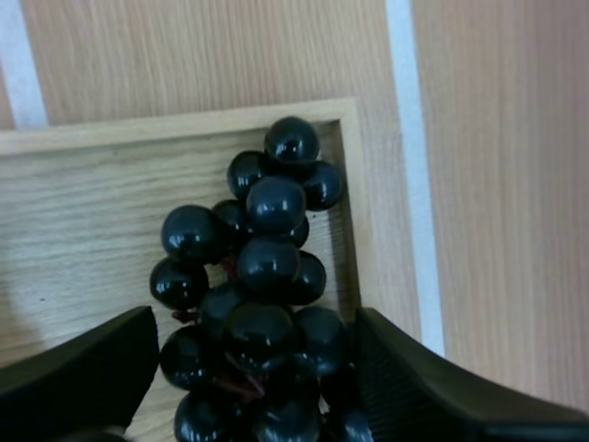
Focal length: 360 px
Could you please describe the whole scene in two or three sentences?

A bunch of dark, shiny grapes lies in a shallow, light wooden tray, with two black gripper fingers on either side of its lower part. The tray rests on a wood-grain surface marked with pale straight strips.

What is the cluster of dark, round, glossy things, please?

A bunch of grapes

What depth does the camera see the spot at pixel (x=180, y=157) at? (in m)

Maybe 0.148 metres.

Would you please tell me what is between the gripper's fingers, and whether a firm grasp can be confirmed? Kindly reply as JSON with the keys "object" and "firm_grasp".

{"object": "bunch of dark grapes", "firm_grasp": "cannot be confirmed"}

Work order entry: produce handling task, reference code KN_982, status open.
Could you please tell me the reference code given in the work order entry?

The reference code is KN_982.

